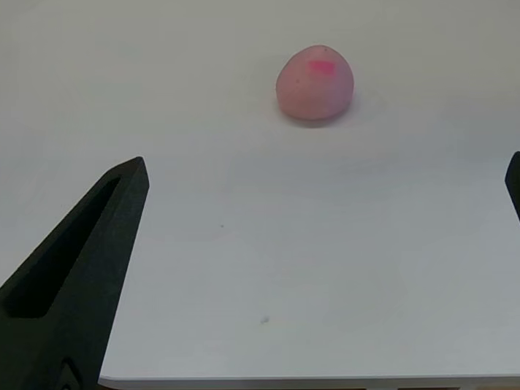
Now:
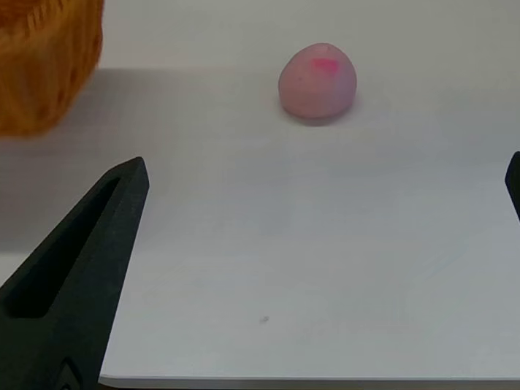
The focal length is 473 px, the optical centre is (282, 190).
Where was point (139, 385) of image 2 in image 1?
[140, 387]
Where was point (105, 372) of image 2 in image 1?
[106, 374]
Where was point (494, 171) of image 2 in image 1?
[494, 171]
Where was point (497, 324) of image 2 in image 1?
[496, 322]
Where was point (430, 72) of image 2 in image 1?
[427, 72]
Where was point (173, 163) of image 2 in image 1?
[172, 166]
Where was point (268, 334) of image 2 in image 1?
[267, 335]
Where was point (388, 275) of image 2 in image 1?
[386, 274]
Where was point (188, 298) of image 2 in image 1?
[187, 300]
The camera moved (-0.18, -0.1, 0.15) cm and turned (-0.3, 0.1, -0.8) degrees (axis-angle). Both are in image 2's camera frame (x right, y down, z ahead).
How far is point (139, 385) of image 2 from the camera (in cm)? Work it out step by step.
Same point in image 1: (140, 387)
Lens distortion: small
With the camera's turn undone = (140, 387) rotated by (0.3, -0.1, 0.8) degrees = (137, 382)
Shift in y = 382 - 385 = -3 px, too small to triangulate
Estimated depth ~ 25.3 cm
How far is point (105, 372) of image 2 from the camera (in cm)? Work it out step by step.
Same point in image 1: (106, 374)
Lens distortion: small
With the camera's turn undone = (106, 374) rotated by (0.3, -0.1, 0.8) degrees = (103, 369)
Shift in y = 369 - 372 = -3 px, too small to triangulate
Estimated depth ~ 25.0 cm
